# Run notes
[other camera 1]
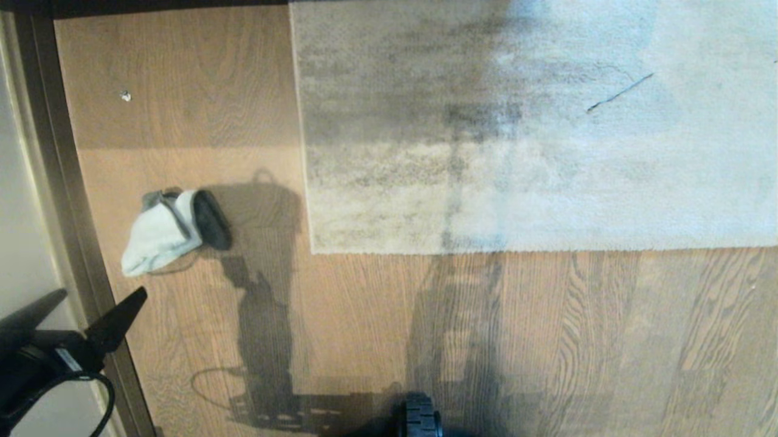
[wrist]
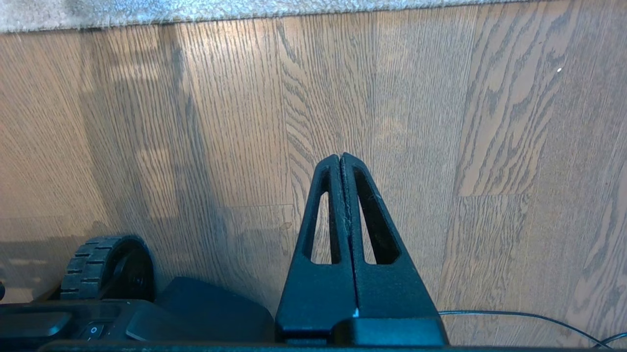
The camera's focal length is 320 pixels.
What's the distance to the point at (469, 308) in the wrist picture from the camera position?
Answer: I'd say 0.572 m.
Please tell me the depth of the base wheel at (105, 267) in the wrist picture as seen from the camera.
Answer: About 0.426 m from the camera.
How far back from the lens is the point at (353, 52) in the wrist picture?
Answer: It's roughly 0.402 m from the lens.
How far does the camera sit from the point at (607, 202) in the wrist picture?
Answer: Depth: 0.495 m.
